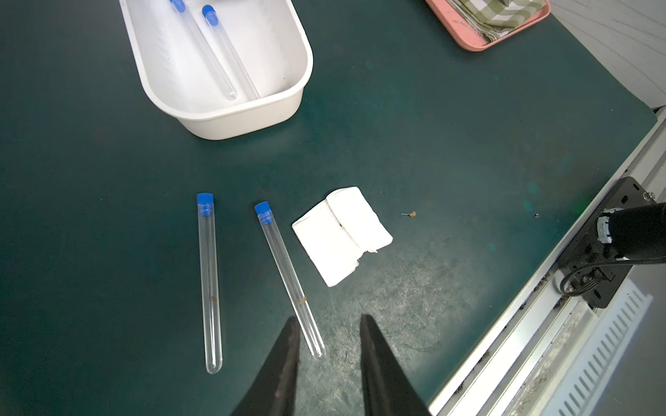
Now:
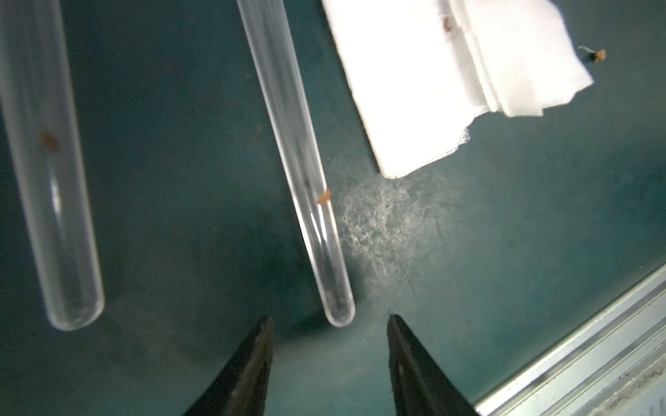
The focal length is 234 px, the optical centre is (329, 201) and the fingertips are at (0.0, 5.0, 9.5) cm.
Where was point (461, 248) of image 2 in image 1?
[376, 313]
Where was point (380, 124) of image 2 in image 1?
[322, 265]
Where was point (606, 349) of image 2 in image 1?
[500, 361]
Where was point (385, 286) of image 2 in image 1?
[341, 339]
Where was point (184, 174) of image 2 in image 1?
[251, 301]
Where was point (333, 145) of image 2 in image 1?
[305, 277]
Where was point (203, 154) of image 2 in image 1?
[257, 292]
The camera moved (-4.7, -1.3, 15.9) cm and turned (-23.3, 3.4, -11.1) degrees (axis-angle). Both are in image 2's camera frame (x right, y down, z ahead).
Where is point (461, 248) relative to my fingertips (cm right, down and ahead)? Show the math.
Same point in image 1: (376, 313)
Lens distortion: small
Without the rotation = (376, 313) rotated by (23.3, -3.4, 11.1) degrees = (346, 215)
Shift in x = 346 - 461 = -115 px
Pixels from centre = 346 - 329 = 17 px
Depth = (focal length × move right - pixels from centre × move ahead) / shift = (234 × (-4.7) - 17 × 15.9) / (-115) = (-1099.8 - 270.3) / (-115) = -1370.1 / (-115) = 11.9 cm
Right of the camera ≈ 6.7 cm
Down from the camera ≈ 2.2 cm
From the fingertips = (right, down, depth) - fingertips = (6.7, 2.2, 11.9) - (0.0, 5.0, 9.5) = (6.7, -2.8, 2.4) cm
Between the fingers? no
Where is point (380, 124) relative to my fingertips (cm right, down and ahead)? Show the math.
Same point in image 1: (322, 265)
Lens distortion: small
Without the rotation = (322, 265) rotated by (23.3, -3.4, 11.1) degrees = (306, 165)
Shift in x = 306 - 380 = -74 px
Pixels from centre = 306 - 329 = -23 px
Depth = (focal length × move right - pixels from centre × move ahead) / shift = (234 × (-4.7) - (-23) × 15.9) / (-74) = (-1099.8 - (-365.7)) / (-74) = -734.1 / (-74) = 9.9 cm
Right of the camera ≈ 2.2 cm
Down from the camera ≈ -3.0 cm
From the fingertips = (right, down, depth) - fingertips = (2.2, -3.0, 9.9) - (0.0, 5.0, 9.5) = (2.2, -8.0, 0.4) cm
Between the fingers? no
